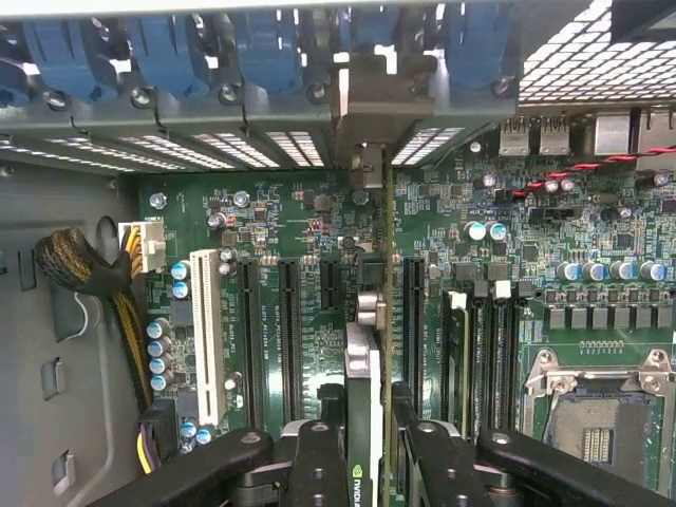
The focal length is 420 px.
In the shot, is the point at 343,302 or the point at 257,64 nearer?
the point at 257,64

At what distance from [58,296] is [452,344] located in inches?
6.70

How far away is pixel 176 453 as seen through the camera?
0.21 m

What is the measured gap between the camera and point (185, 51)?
8.1cm

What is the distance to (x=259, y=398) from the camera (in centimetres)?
21.6

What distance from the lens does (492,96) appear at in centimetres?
9.3

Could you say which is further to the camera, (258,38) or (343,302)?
(343,302)

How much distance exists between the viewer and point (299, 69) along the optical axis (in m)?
0.09

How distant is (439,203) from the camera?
204 millimetres

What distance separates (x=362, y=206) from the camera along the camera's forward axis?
20.6 cm

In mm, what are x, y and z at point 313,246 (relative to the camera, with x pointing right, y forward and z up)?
(-12, 208, 6)

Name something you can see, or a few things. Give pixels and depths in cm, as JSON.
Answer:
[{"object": "gpu", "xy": [364, 364], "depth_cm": 13.6}, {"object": "green motherboard", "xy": [284, 221], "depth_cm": 20.7}]

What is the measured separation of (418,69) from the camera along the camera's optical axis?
0.298 ft

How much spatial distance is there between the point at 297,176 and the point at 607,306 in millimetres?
168

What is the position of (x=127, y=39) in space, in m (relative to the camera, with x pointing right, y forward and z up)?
(-0.046, 0.090, 0.048)

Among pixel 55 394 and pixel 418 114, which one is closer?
pixel 418 114

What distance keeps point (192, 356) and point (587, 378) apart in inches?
7.90

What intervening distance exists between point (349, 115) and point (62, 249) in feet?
0.37
